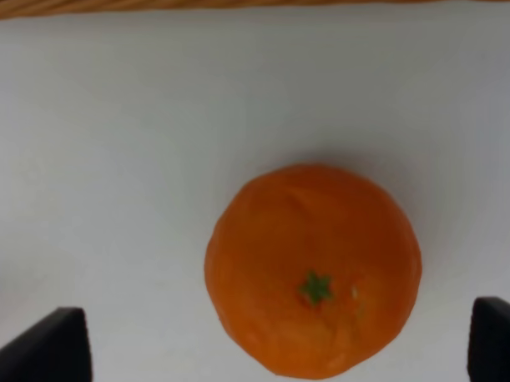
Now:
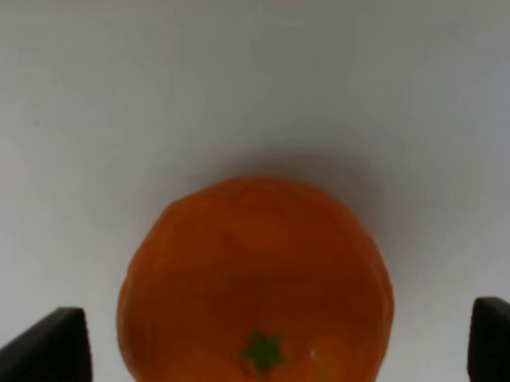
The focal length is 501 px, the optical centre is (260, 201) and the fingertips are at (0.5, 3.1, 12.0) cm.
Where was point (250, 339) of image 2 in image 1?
[307, 278]
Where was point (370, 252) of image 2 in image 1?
[403, 222]
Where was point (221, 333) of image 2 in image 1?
[283, 272]
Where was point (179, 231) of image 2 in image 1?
[253, 197]
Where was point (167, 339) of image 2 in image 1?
[241, 274]
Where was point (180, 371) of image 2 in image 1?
[249, 300]
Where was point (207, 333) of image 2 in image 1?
[272, 272]
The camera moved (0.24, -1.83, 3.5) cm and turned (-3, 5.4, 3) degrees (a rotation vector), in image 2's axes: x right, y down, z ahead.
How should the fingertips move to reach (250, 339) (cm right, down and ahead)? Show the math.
In image 1: (307, 278)
Lens distortion: small
Without the rotation = (307, 278) rotated by (3, -5.4, -3) degrees = (263, 250)
Disparity in y = 250 - 339 = -89 px
Pixels from centre = 250 - 201 = 49 px
Depth = (focal length * move down - pixels from centre * move ahead) / disparity = (501 * (-1.83) - 49 * 3.5) / (-89) = (-916.83 - 171.5) / (-89) = -1088.33 / (-89) = 12.2 cm
Right of the camera = (x - centre x) * depth / focal length = (250 - 260) * 12.2 / 501 = -0.2 cm
Down from the camera = (y - centre y) * depth / focal length = (339 - 201) * 12.2 / 501 = 3.4 cm
Offset = (right, down, depth) - fingertips = (-0.2, 3.4, 12.2) - (0.5, 3.1, 12.0) = (-0.7, 0.3, 0.2) cm
Between the fingers? yes
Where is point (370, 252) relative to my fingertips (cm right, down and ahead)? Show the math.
In image 1: (403, 222)
Lens distortion: small
Without the rotation = (403, 222) rotated by (3, -5.4, -3) degrees = (353, 189)
Disparity in y = 189 - 252 = -63 px
Pixels from centre = 189 - 201 = -12 px
Depth = (focal length * move down - pixels from centre * move ahead) / disparity = (501 * (-1.83) - (-12) * 3.5) / (-63) = (-916.83 - (-42)) / (-63) = -874.83 / (-63) = 13.9 cm
Right of the camera = (x - centre x) * depth / focal length = (370 - 260) * 13.9 / 501 = 3.1 cm
Down from the camera = (y - centre y) * depth / focal length = (252 - 201) * 13.9 / 501 = 1.4 cm
Offset = (right, down, depth) - fingertips = (3.1, 1.4, 13.9) - (0.5, 3.1, 12.0) = (2.6, -1.7, 1.9) cm
Between the fingers? no
